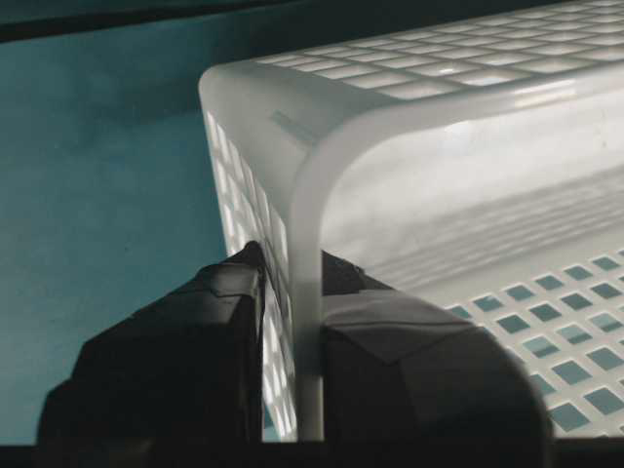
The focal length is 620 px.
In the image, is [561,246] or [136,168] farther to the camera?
[561,246]

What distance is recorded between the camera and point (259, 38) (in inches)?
7.97

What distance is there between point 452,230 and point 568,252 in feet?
0.193

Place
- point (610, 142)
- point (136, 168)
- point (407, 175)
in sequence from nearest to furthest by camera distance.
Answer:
point (136, 168), point (407, 175), point (610, 142)

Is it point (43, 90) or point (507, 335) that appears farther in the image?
point (507, 335)

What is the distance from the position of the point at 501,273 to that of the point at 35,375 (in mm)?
188

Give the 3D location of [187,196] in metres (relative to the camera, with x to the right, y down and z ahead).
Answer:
(-0.039, -0.011, 0.213)

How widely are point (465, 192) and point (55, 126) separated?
0.153 meters

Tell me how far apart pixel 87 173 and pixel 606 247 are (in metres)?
0.219

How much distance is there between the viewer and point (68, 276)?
0.207 meters

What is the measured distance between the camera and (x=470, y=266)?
26.6 cm

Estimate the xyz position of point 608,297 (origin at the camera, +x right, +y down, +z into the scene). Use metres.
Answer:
(0.124, 0.028, 0.249)

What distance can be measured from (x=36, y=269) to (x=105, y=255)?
22 mm

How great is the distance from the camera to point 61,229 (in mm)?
201

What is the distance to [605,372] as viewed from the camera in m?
0.219

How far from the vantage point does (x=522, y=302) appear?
9.85 inches

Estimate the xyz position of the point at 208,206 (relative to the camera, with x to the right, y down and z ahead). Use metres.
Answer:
(-0.032, -0.008, 0.217)

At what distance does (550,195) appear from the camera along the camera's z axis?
26.6cm

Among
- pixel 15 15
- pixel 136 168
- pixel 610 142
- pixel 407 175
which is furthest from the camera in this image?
pixel 610 142

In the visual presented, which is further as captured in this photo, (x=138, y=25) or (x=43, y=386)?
(x=43, y=386)

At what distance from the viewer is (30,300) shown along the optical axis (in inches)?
8.09

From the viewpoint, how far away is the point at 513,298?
252 mm

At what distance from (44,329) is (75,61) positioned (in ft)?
0.298
